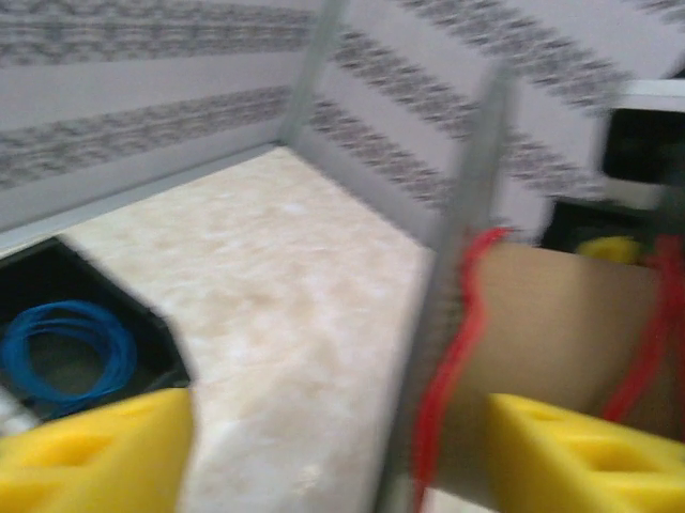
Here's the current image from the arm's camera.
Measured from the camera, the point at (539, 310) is 4.3 inches away.
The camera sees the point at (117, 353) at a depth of 14.9 inches.
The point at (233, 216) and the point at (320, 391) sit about 11.5 inches from each other.
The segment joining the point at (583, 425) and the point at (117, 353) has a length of 15.4 inches.
